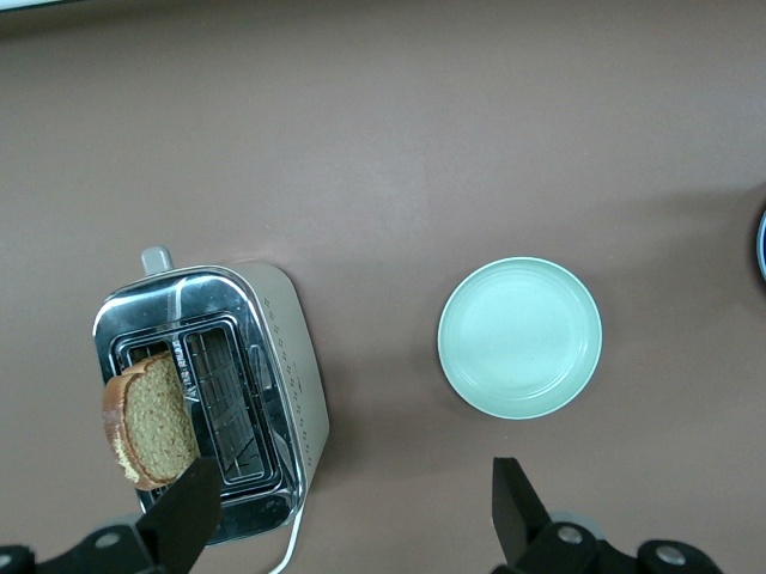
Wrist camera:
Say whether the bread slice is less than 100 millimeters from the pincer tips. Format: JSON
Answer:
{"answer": false}
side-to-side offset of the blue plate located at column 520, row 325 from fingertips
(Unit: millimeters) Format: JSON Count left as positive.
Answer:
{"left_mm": -174}
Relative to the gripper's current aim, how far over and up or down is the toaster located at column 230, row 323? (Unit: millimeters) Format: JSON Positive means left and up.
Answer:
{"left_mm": 124, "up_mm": 15}
